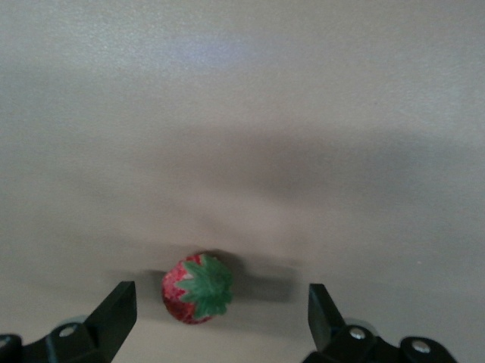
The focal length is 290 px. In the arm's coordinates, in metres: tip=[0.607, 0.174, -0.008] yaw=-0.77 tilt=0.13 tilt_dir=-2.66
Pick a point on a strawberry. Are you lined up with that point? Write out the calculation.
Strawberry: pixel (195, 293)
Going straight down, the gripper lands at: (225, 289)
Gap right in the image ≈ -0.010 m
Gap up in the image ≈ 0.016 m
Image right, in the arm's axes = (cos(yaw), sin(yaw)) = (cos(-0.77), sin(-0.77)) = (0.718, -0.696)
Image up, in the arm's axes = (-sin(yaw), cos(yaw)) = (0.696, 0.718)
Move = gap right · image right + gap up · image up = -0.010 · (0.718, -0.696) + 0.016 · (0.696, 0.718) = (0.004, 0.018) m
New position = tip + move = (0.607, 0.174) + (0.004, 0.018) = (0.611, 0.192) m
Length of the move = √(0.004² + 0.018²) = 0.018 m
Lined up (within 0.02 m)? 0.018 < 0.02, so yes
